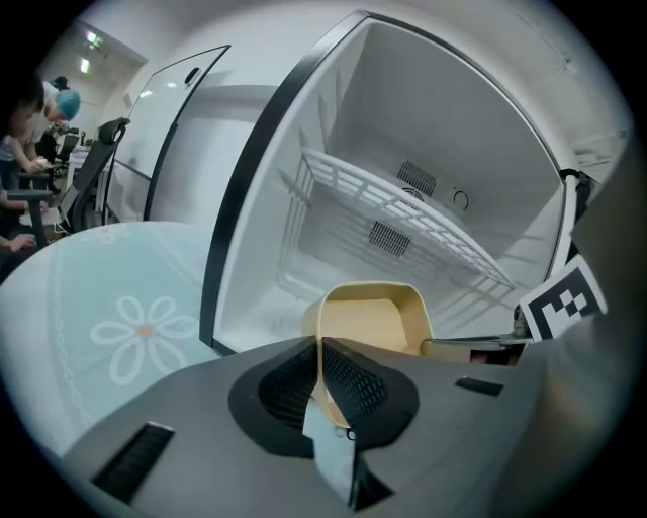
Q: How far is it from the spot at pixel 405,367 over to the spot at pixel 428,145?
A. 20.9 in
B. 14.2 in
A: B
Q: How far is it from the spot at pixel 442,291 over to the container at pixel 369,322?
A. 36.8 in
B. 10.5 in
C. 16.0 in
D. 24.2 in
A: B
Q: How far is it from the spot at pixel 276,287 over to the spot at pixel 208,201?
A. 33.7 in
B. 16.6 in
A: A
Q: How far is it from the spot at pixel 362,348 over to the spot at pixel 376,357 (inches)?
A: 0.6 in
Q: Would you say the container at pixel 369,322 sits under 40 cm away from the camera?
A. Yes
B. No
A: A
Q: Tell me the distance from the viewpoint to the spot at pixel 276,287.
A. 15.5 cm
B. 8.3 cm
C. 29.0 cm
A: C
